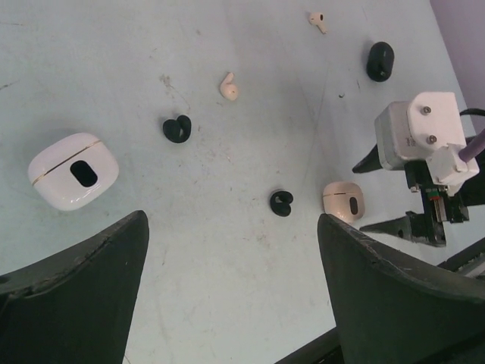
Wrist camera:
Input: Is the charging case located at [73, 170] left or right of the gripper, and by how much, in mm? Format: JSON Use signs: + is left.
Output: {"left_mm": 104}
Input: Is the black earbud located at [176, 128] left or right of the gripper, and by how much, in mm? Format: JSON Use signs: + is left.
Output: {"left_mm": 47}
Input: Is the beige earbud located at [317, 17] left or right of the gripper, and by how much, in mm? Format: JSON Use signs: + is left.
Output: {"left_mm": -108}
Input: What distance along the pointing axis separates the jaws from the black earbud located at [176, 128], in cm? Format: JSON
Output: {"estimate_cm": 12.8}
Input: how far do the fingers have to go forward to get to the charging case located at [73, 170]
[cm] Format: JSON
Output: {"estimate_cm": 6.2}
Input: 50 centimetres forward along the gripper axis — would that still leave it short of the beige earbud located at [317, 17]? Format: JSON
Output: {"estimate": false}
